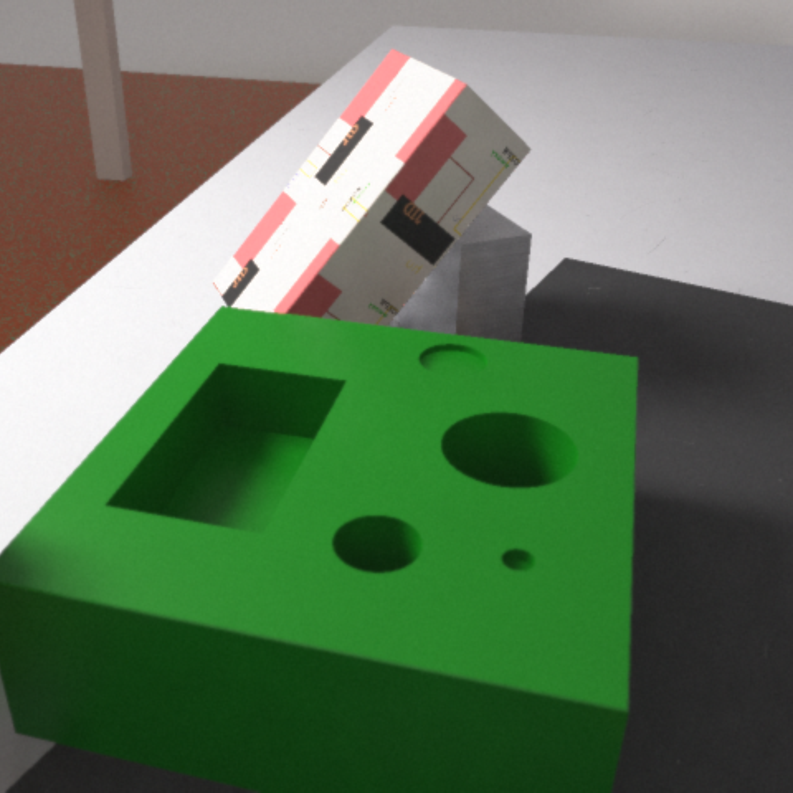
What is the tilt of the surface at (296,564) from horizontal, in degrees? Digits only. 0
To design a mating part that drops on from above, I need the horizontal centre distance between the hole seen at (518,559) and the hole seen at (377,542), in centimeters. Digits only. 4.1
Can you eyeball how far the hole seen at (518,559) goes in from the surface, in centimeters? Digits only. 0.4
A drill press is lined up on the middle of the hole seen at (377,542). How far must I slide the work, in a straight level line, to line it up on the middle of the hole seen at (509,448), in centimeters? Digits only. 6.8
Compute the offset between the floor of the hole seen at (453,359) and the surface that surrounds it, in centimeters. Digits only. 0.3
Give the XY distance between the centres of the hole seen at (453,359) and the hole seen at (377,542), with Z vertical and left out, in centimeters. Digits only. 11.7
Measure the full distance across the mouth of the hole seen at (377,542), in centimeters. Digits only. 2.7
